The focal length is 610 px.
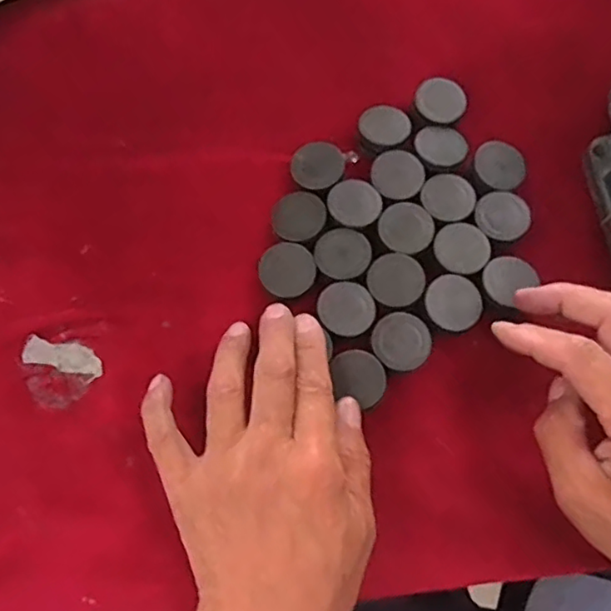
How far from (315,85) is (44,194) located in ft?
0.622

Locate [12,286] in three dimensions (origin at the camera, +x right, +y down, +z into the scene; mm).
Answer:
(-176, -11, 368)

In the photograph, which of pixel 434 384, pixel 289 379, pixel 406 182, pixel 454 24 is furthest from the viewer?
pixel 454 24

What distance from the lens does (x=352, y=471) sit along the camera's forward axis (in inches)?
11.69

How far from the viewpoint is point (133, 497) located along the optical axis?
0.328 meters

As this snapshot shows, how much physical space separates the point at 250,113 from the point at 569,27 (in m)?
0.237

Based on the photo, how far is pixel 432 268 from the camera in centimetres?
35.6

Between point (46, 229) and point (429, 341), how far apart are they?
0.798 ft

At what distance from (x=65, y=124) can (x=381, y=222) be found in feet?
0.713

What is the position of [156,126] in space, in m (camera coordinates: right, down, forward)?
(-0.098, -0.118, 0.402)

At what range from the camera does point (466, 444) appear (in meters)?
0.328

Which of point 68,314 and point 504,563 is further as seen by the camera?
point 68,314

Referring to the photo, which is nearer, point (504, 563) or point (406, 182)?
point (504, 563)

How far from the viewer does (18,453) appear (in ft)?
1.109

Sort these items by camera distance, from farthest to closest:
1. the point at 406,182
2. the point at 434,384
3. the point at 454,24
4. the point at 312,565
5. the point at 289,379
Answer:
the point at 454,24, the point at 406,182, the point at 434,384, the point at 289,379, the point at 312,565

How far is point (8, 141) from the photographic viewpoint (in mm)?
400

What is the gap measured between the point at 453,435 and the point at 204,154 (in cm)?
23.2

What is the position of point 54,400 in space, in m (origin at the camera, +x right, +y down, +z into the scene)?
(-0.141, 0.054, 0.346)

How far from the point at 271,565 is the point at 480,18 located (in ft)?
1.258

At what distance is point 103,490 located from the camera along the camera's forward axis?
13.01 inches

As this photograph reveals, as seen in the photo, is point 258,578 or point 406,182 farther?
point 406,182

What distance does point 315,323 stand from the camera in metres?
0.336

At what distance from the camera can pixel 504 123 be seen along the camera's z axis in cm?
40.1
